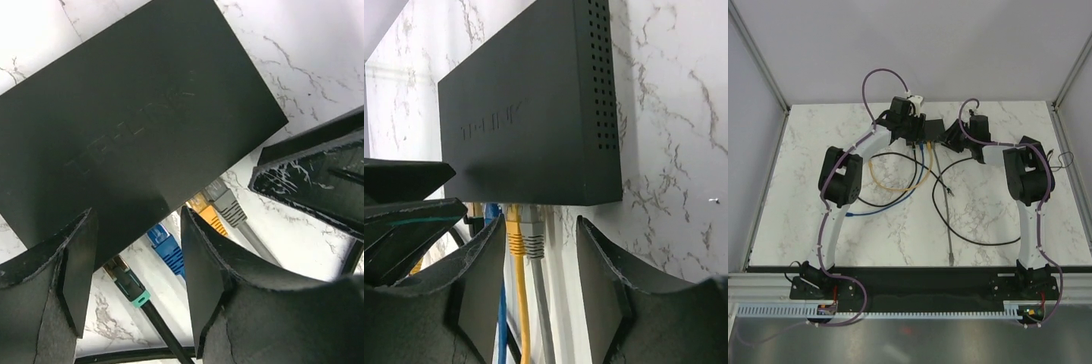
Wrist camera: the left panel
Say whether the grey plug at x=227, y=207 is less than 4.6 cm from the pincer tips. -> No
I need to know whether the switch at x=120, y=135 is less than 2.8 cm from the hand's fingertips. -> No
how far to the blue plug at x=169, y=249 from the fingertips
Roughly is fine. Reply in plain English. -> Distance from the fingertips to the blue plug at x=169, y=249: 4 cm.
